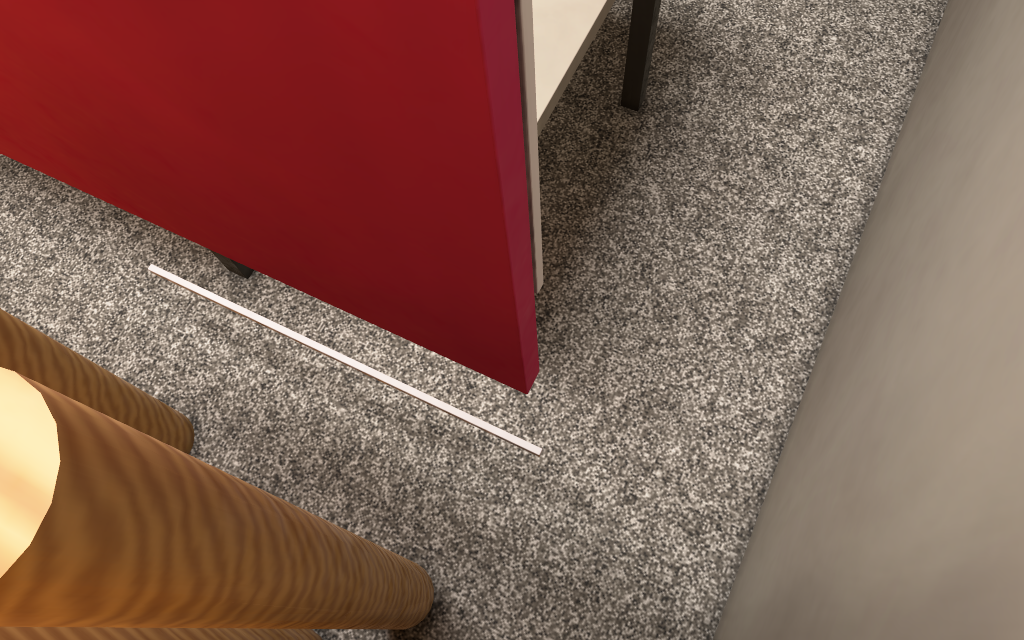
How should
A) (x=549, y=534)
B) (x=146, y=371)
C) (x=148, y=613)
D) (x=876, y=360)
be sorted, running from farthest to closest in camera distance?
(x=146, y=371)
(x=549, y=534)
(x=876, y=360)
(x=148, y=613)

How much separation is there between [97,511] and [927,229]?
4.073 feet

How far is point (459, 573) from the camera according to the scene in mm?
1585

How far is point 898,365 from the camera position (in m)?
1.069

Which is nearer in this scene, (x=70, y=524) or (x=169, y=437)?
(x=70, y=524)

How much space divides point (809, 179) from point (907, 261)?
2.201ft

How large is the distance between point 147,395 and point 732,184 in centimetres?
142.8

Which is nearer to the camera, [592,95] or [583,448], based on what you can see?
[583,448]

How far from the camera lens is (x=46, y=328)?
1.853 metres

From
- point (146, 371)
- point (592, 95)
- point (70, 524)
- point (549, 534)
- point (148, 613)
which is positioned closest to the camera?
point (70, 524)

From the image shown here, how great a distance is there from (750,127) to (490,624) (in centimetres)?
135.6

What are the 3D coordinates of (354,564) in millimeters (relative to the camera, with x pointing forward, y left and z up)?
(958, 198, -307)

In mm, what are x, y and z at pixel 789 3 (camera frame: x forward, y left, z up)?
(2104, -766, 874)

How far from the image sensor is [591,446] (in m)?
1.670

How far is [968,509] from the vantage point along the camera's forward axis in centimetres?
67.2

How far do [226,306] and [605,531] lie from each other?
91.6 centimetres

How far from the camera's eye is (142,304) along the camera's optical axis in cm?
186.3

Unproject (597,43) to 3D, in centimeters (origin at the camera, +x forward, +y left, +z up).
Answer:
(208.9, -23.4, 75.8)

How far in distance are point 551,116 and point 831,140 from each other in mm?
714

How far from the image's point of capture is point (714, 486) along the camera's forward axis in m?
1.623

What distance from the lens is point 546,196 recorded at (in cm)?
191.5

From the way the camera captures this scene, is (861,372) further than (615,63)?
No

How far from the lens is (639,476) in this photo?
5.381 feet
